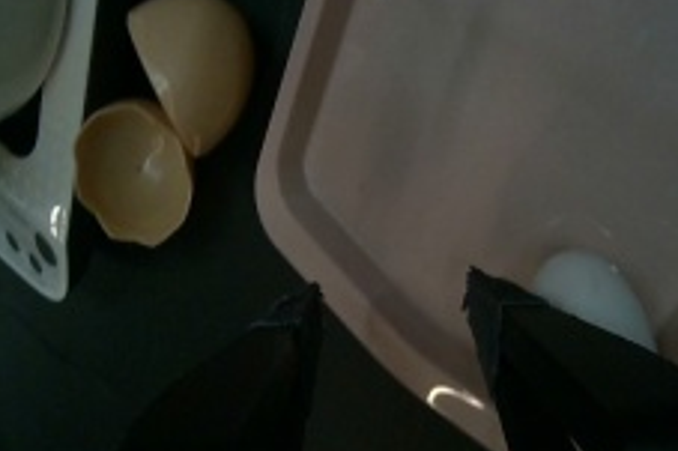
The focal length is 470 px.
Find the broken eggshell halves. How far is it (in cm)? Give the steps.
Pixel: (144, 109)
Opposite edges: (76, 173), (192, 173)
Span in the image = 192 - 76 = 116 px
Physical span ≈ 4.4 cm
Depth = focal length * physical span / span in the image = 470 * 4.4 / 116 = 17.8 cm
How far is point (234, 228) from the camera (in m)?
0.194
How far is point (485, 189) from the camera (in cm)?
15.1
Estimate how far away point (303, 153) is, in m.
0.174
